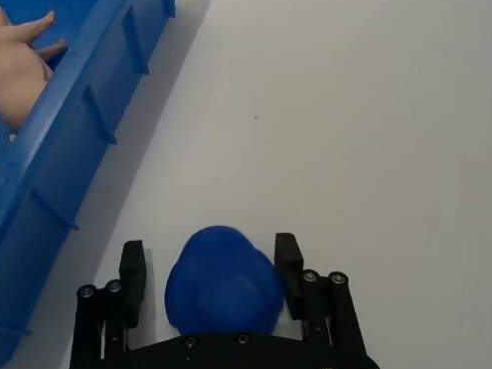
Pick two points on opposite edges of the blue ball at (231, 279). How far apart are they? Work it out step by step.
Real size: about 4.5 cm
Edges: (167, 280), (279, 279)
Apparent size = sqrt((279 - 167)^2 + (280 - 279)^2) = 112 px
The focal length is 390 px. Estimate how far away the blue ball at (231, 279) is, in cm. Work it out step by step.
Distance = focal length * real size / apparent size = 390 * 4.5 / 112 = 15.7 cm
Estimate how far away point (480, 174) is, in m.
0.195
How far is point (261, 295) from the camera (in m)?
0.148
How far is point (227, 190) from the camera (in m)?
0.193
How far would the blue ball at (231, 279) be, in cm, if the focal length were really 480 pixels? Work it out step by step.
Distance = focal length * real size / apparent size = 480 * 4.5 / 112 = 19.3 cm
